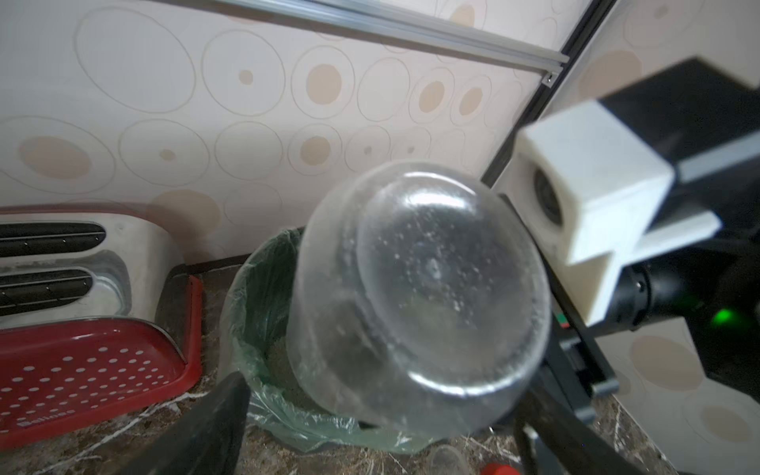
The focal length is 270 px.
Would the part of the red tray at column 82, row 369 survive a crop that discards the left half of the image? no
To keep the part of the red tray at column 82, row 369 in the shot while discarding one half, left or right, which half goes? right
